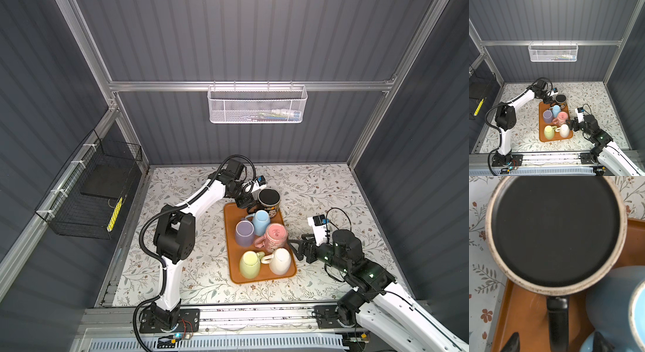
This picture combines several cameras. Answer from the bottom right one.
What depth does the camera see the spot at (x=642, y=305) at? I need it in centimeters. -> Depth: 10.9 centimeters.
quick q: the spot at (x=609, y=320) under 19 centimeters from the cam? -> Yes
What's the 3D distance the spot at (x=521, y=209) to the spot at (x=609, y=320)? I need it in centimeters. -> About 10.7 centimeters, straight-line.
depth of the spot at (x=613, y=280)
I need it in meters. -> Close to 0.143 meters.
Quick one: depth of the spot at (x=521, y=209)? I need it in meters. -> Somewhere near 0.113 meters.
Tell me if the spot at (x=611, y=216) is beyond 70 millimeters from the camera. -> Yes
